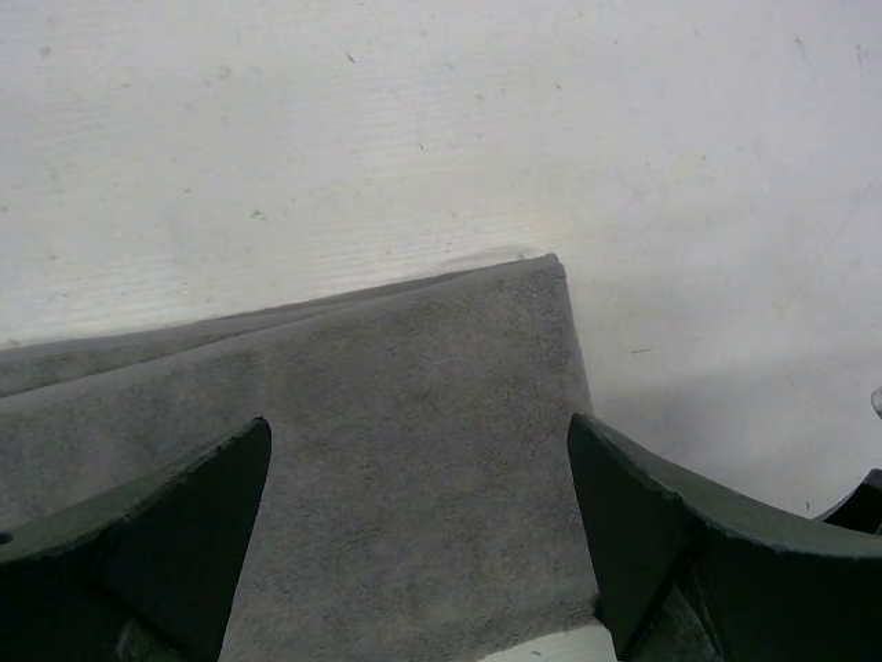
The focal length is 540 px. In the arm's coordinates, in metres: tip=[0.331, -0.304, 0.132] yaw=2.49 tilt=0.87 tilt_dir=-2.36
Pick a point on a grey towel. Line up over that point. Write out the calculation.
Grey towel: at (418, 531)
Going straight down, the gripper lands at: (389, 389)
Gap right in the image ≈ 0.015 m
Gap up in the image ≈ -0.069 m
Image right, in the arm's axes = (cos(yaw), sin(yaw)) = (cos(2.49), sin(2.49)) = (-0.795, 0.606)
Image up, in the arm's axes = (-sin(yaw), cos(yaw)) = (-0.606, -0.795)
Move = gap right × image right + gap up × image up = 0.015 × (-0.795, 0.606) + (-0.069) × (-0.606, -0.795) = (0.030, 0.064) m
Target = tip + move = (0.331, -0.304) + (0.030, 0.064) = (0.361, -0.240) m
Distance to move = √(0.030² + 0.064²) = 0.071 m
Lined up before the move (within 0.02 m)? 0.071 ≥ 0.02, so no
